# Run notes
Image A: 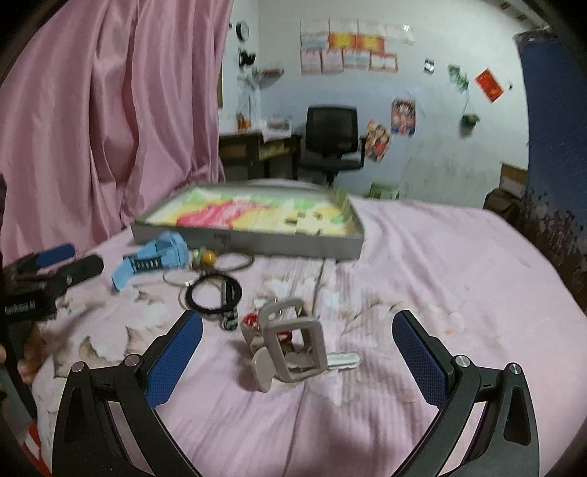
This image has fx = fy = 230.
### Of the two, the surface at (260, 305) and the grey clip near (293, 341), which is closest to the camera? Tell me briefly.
the grey clip near (293, 341)

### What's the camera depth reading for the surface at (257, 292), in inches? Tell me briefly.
It's about 8.6 inches away.

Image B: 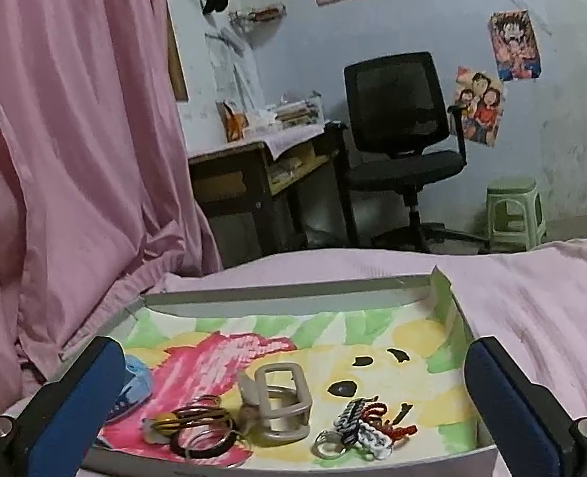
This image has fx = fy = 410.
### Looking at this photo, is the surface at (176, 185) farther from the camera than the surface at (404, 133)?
No.

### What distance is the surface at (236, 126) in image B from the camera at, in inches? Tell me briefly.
Roughly 66.4 inches.

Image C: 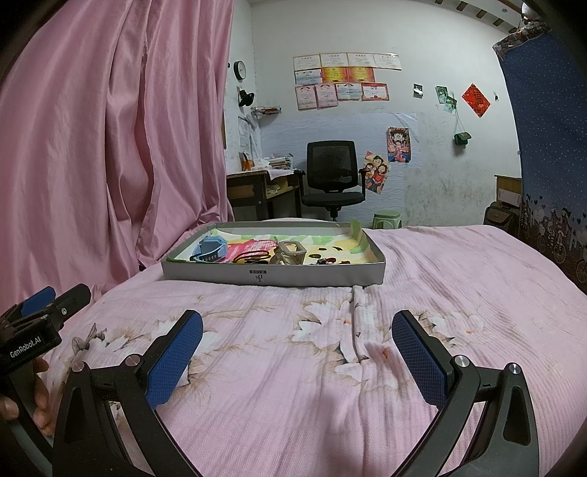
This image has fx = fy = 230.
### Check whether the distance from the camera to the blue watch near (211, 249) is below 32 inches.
Yes.

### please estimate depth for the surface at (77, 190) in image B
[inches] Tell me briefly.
Roughly 32.3 inches from the viewpoint.

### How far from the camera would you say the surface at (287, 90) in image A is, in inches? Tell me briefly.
71.6 inches, roughly.

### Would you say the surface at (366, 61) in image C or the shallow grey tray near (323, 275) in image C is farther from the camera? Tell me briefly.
It's the surface at (366, 61) in image C.

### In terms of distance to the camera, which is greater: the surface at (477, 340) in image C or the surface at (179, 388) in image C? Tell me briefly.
Farther: the surface at (477, 340) in image C

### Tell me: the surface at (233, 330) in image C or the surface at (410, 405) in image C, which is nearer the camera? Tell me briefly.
The surface at (410, 405) in image C is the nearer one.

